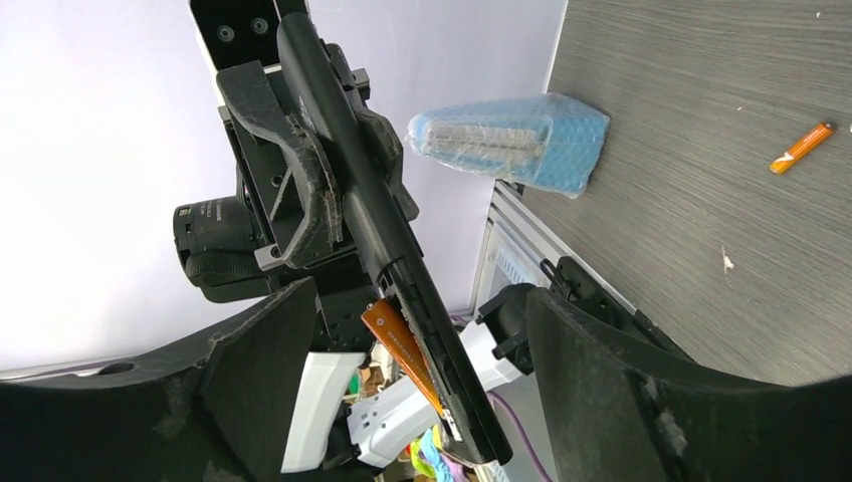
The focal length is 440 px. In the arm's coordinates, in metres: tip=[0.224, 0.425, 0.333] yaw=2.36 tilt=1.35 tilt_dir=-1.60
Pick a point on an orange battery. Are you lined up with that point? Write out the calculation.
Orange battery: pixel (821, 133)
Where the gripper would land, going straight down: (419, 291)
Gap right in the picture ≈ -0.056 m, ignoring height (the point only appears right of the landing spot because of the viewpoint)
Gap up in the picture ≈ 0.079 m
Picture right, in the arm's axes = (cos(yaw), sin(yaw)) = (cos(2.36), sin(2.36)) = (-0.710, 0.704)
Picture up, in the arm's axes = (-sin(yaw), cos(yaw)) = (-0.704, -0.710)
Move = gap right × picture right + gap up × picture up = -0.056 × (-0.710, 0.704) + 0.079 × (-0.704, -0.710) = (-0.016, -0.096) m
New position = tip + move = (0.224, 0.425) + (-0.016, -0.096) = (0.208, 0.329) m
Distance to move = √((-0.016)² + (-0.096)²) = 0.097 m
Lined up (within 0.02 m)? 0.097 ≥ 0.02, so no
